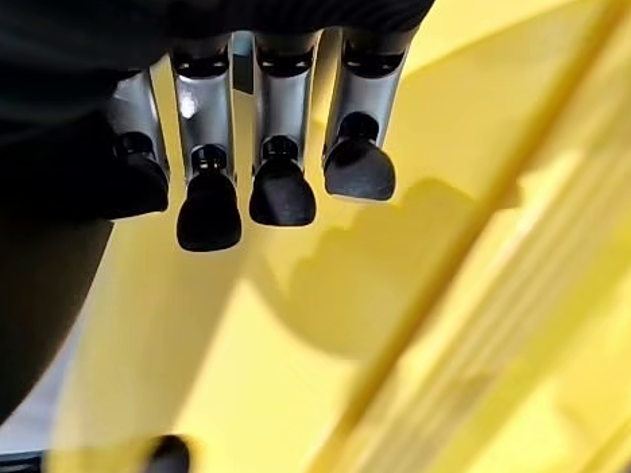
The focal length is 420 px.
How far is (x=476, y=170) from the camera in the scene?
199 mm

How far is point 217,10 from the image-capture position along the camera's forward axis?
65 mm

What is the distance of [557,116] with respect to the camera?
19.4cm

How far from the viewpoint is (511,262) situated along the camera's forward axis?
0.725ft

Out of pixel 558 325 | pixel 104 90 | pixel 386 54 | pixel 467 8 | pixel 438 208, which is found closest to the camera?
pixel 104 90

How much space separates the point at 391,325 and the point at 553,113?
0.396ft

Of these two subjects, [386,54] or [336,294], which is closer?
[386,54]

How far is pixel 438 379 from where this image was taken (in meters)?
0.25

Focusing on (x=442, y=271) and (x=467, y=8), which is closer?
(x=467, y=8)

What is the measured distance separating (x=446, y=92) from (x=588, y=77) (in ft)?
0.19

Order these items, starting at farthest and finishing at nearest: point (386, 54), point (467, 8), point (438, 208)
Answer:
point (438, 208) → point (467, 8) → point (386, 54)

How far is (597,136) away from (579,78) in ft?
0.09

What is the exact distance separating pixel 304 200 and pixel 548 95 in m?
0.13

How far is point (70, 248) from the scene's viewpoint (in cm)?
7.7

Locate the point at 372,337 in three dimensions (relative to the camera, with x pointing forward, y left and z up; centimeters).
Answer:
(23.2, -3.0, -5.3)

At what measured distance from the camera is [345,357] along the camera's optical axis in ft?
0.77

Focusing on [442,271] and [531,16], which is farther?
[442,271]

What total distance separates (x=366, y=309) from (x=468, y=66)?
0.393ft

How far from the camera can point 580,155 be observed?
0.665 ft

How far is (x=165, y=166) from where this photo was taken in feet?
0.36

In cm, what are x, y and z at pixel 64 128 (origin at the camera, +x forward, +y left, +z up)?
(7.5, 4.8, 2.0)

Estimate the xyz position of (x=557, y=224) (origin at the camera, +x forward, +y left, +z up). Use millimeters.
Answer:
(216, -111, 6)

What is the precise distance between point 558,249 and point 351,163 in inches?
5.97
